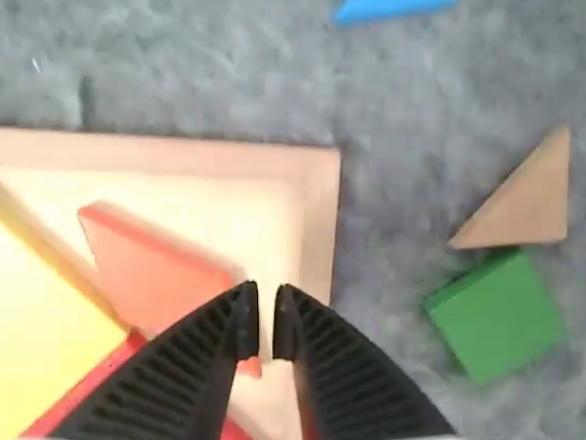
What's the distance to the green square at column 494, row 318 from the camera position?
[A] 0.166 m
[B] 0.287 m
A

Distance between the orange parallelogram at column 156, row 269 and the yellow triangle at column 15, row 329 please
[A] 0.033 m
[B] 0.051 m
B

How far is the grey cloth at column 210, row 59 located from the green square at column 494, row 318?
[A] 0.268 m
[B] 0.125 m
B

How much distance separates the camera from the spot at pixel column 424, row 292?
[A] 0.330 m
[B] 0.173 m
B

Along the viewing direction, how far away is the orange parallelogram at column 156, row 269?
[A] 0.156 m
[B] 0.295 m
A

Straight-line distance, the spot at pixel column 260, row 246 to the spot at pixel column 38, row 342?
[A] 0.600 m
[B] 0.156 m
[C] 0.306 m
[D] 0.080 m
D

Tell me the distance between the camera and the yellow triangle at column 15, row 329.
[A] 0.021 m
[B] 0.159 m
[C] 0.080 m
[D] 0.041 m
B

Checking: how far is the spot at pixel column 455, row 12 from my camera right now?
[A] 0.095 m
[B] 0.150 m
B

